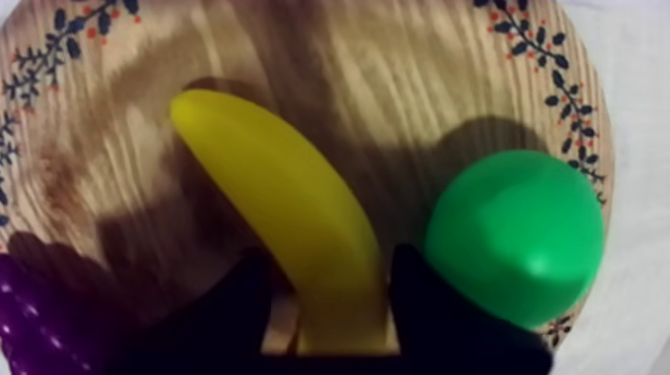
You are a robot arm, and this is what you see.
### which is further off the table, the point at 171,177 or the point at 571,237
The point at 571,237

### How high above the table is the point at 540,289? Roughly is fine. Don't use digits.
Two inches

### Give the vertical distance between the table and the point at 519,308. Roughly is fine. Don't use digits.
Two inches

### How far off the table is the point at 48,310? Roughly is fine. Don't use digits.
One inch

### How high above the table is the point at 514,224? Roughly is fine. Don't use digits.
Two inches

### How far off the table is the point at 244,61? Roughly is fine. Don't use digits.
Zero inches

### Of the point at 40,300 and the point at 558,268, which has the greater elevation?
The point at 558,268

